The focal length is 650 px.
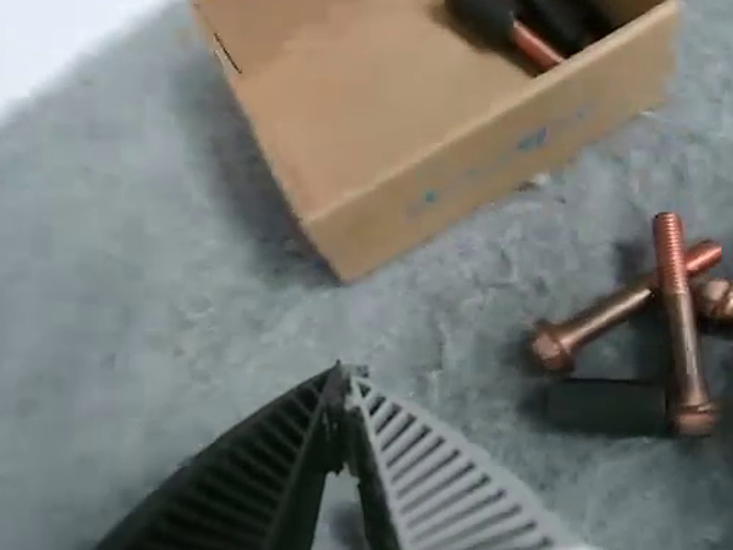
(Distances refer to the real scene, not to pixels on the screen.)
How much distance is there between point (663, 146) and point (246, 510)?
0.744ft

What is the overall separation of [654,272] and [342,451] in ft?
0.503

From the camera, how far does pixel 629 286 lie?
0.753ft

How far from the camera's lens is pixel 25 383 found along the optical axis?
0.304 m

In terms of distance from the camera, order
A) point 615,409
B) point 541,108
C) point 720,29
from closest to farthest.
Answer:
point 615,409
point 541,108
point 720,29

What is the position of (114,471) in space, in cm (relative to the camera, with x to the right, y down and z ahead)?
(-10.4, 8.1, 27.0)

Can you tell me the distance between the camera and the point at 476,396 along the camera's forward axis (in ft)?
0.774

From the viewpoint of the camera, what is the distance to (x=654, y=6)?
0.782 ft

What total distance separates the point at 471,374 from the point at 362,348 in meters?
0.045

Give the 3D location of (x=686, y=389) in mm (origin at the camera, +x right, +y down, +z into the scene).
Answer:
(101, 36, 205)

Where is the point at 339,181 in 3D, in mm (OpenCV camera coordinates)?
(-12, -43, 296)

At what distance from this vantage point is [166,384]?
280mm

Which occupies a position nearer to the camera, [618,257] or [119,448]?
[618,257]

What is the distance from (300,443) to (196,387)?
17.7 centimetres

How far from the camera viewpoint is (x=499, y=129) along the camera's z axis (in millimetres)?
231

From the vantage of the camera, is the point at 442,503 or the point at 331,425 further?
the point at 331,425

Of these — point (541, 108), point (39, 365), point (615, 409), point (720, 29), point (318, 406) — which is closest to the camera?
point (318, 406)

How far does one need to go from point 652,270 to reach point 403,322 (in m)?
0.094

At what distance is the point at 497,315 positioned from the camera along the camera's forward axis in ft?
0.810

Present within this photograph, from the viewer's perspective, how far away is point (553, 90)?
227 mm

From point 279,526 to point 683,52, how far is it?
0.264m

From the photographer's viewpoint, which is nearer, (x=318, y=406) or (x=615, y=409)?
(x=318, y=406)

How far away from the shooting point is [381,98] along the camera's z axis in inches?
12.20
